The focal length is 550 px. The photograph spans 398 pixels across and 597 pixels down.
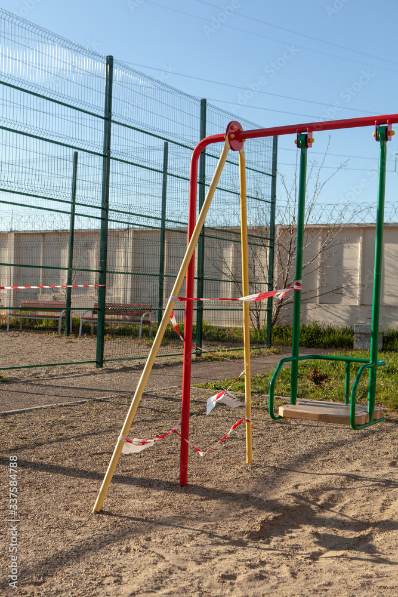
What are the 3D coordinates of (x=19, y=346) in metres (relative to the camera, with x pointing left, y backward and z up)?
(3.43, -10.53, -0.92)

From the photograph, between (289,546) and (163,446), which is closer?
(289,546)

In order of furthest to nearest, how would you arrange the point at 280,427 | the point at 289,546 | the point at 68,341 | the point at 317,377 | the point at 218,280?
1. the point at 68,341
2. the point at 218,280
3. the point at 317,377
4. the point at 280,427
5. the point at 289,546

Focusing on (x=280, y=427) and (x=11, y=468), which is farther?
(x=280, y=427)

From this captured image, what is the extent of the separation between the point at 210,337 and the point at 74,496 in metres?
7.38

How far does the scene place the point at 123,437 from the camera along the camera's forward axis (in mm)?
3088

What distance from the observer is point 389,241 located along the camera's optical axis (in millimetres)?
12188

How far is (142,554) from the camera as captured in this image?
2492mm

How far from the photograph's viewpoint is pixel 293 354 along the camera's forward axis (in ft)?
11.8

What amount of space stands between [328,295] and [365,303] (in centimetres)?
84

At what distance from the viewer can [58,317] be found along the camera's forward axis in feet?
37.9

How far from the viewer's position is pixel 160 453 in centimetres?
412

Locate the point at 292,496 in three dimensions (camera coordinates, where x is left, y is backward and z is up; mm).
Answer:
(-563, -3311, -1189)

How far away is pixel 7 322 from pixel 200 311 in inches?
270

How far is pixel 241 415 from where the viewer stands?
5516 millimetres

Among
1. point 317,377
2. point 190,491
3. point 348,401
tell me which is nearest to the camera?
point 190,491

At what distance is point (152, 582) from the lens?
7.36ft

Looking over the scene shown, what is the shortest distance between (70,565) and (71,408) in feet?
10.5

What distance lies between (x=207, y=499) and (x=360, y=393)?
131 inches

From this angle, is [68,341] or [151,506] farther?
[68,341]

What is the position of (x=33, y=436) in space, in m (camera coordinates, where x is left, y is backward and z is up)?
(1.33, -4.43, -1.11)

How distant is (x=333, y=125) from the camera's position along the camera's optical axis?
354cm

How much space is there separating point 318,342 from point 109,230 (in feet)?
18.1
